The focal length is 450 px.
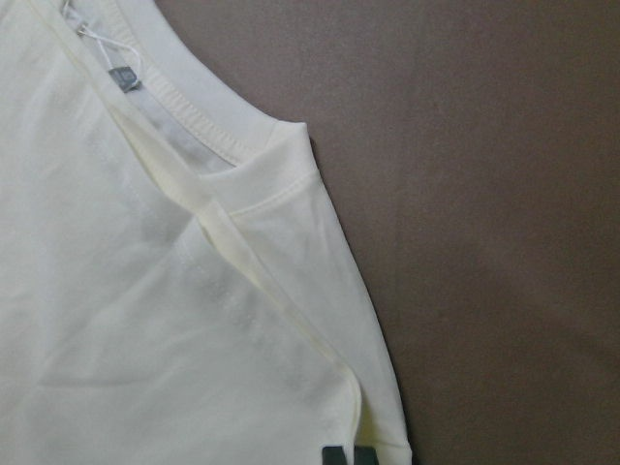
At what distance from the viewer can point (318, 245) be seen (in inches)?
7.47

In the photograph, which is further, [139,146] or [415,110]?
[139,146]

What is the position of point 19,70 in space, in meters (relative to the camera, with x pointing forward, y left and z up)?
(0.235, 0.154, 0.085)

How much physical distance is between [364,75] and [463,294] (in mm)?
104

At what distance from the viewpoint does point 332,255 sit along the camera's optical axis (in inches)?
7.41

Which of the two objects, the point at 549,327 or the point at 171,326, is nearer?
the point at 549,327

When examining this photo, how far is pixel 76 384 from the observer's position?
0.673 ft

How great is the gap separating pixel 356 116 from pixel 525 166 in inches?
2.86

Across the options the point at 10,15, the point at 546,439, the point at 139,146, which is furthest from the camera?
the point at 10,15

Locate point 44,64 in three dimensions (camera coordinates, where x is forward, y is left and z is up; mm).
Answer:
(232, 139, 87)

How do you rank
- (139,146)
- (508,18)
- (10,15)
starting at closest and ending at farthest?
(508,18), (139,146), (10,15)

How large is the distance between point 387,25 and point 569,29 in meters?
0.074

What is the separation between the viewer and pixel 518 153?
0.593 feet

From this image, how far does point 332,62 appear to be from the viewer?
0.665ft

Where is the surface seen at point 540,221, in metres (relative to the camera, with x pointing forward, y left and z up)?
(0.176, -0.090, 0.004)

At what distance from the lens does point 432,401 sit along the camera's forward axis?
0.175 metres

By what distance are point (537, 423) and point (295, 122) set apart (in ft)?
0.510

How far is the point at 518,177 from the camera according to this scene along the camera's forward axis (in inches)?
7.07

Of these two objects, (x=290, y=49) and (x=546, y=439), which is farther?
(x=290, y=49)

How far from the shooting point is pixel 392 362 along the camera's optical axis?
0.180 metres

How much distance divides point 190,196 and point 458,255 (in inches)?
4.72

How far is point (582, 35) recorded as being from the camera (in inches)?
7.16

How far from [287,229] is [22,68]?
0.170m
